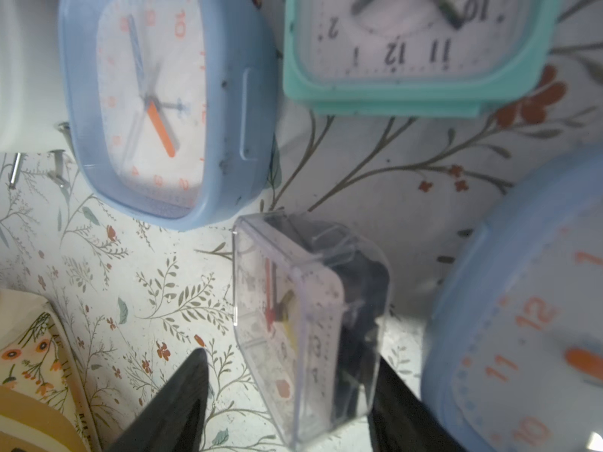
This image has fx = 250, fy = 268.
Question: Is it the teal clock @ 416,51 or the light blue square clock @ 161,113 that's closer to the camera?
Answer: the teal clock

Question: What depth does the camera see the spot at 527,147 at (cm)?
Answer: 8.1 centimeters

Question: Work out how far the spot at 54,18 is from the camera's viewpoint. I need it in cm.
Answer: 10.2 centimeters

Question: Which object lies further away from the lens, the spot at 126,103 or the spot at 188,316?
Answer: the spot at 188,316

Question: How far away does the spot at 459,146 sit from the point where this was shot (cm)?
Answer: 8.7 centimeters

